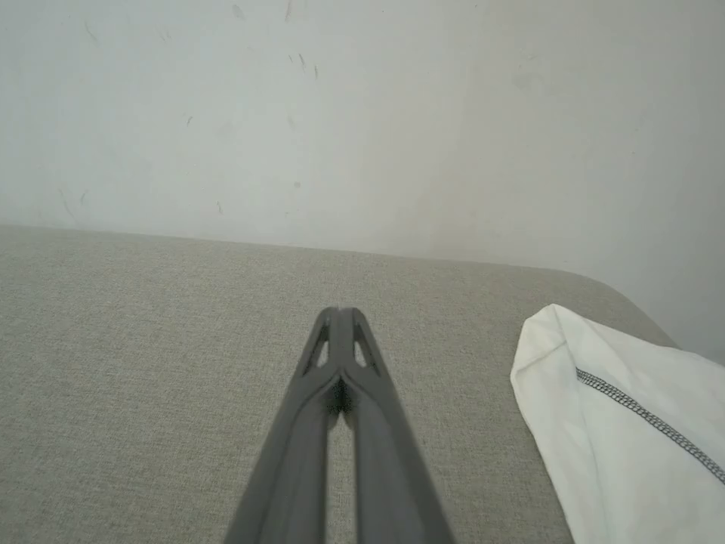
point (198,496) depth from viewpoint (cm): 19
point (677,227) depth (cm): 56
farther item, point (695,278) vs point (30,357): point (695,278)
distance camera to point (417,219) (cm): 57
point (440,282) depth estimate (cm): 42
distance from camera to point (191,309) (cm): 31
